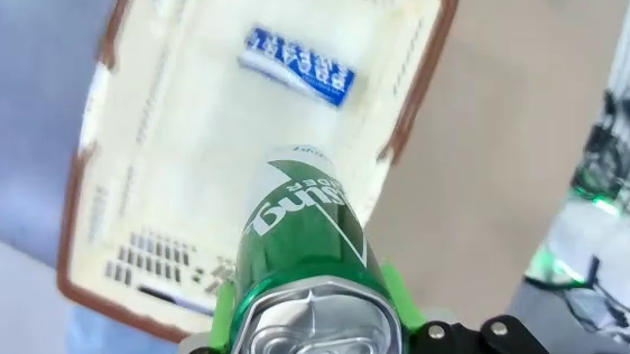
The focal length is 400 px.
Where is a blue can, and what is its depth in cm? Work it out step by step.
Location: (299, 66)
Endpoints: (246, 42), (349, 90)
Apparent span = √((349 - 246)² + (90 - 42)²) = 114 px
True span ≈ 12.7 cm
Distance = focal length × true span / apparent span = 400 × 12.7 / 114 = 44.6 cm
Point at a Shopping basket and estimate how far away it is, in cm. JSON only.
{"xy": [119, 40], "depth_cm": 29.0}
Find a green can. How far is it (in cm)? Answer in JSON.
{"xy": [311, 264], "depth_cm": 11.0}
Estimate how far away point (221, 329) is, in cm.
11.3
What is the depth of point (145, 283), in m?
0.399
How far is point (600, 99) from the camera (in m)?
0.496
